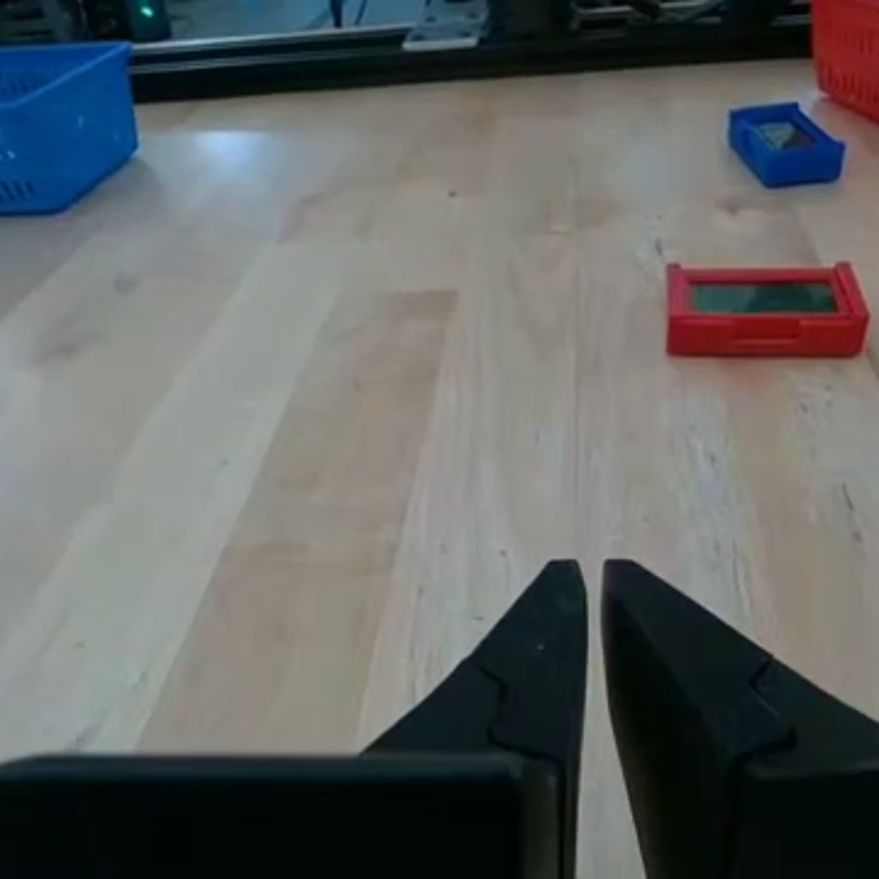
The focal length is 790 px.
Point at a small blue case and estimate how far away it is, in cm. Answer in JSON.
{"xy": [802, 162], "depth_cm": 34.9}
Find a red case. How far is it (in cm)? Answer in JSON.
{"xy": [709, 333], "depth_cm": 25.5}
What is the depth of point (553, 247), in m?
0.328
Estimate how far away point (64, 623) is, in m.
0.196
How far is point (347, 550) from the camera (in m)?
0.207
